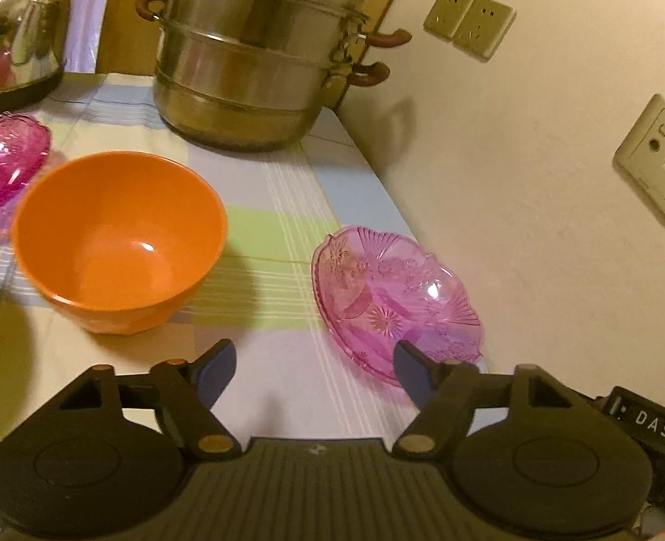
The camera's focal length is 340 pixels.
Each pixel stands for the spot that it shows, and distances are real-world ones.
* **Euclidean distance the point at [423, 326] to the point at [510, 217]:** 15 centimetres
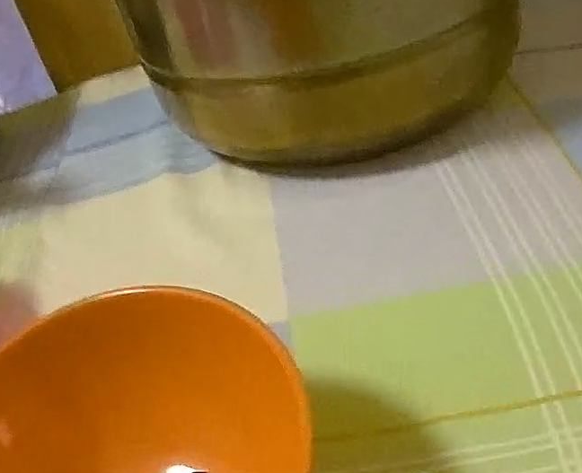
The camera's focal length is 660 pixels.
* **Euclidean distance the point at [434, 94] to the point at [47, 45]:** 39 centimetres
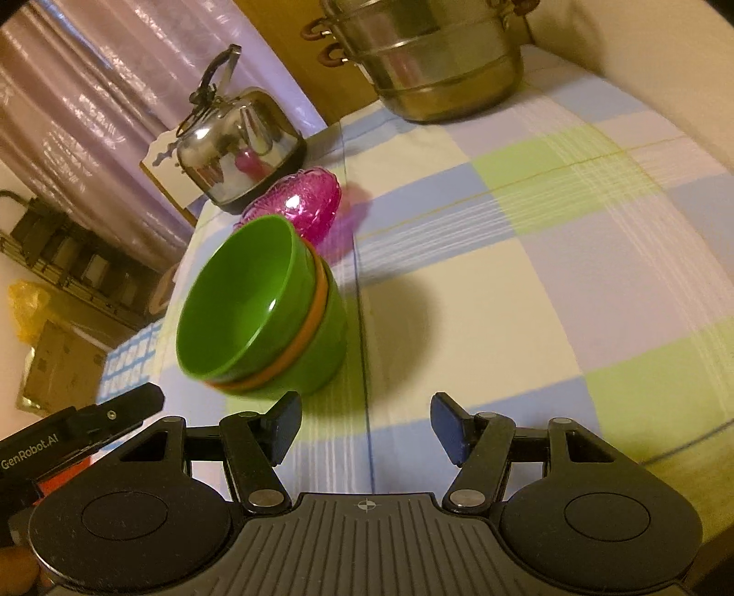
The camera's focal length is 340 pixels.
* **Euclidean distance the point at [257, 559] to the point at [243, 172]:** 61 centimetres
